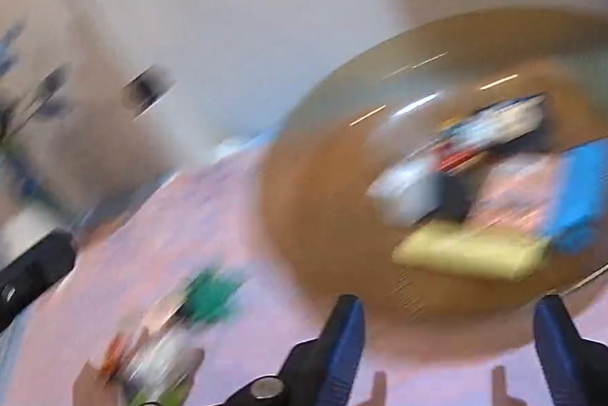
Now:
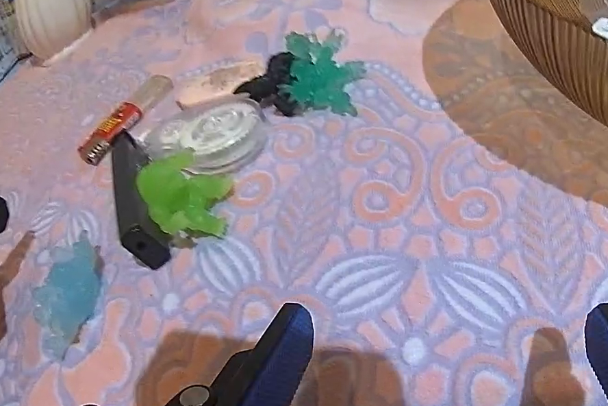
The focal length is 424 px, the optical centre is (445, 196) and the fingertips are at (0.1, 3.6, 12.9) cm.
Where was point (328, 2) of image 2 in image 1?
[215, 210]
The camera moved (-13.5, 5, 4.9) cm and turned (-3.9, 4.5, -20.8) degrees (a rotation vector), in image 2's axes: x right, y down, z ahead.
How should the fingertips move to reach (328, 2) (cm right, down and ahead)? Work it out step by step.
Same point in image 1: (215, 210)
Lens distortion: too large to triangulate
Estimated depth ≈ 27.1 cm
Right of the camera ≈ -8.3 cm
Down from the camera ≈ -13.8 cm
Offset = (right, down, depth) − fingertips = (-8.3, -13.8, 27.1) − (0.1, 3.6, 12.9) = (-8.4, -17.4, 14.2) cm
Is that point where the fingertips would close? no
